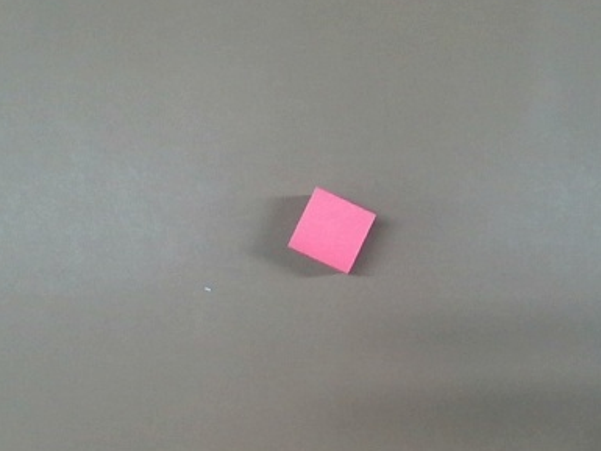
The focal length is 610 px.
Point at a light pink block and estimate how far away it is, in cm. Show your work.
Location: (333, 227)
Endpoints: (301, 216), (362, 244)
Apparent span = √((362 - 301)² + (244 - 216)²) = 67 px
True span ≈ 6.1 cm
Depth = focal length · true span / apparent span = 610 · 6.1 / 67 = 55.5 cm
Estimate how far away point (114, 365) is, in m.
0.610
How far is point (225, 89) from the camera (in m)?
0.589
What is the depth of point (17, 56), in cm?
57.9
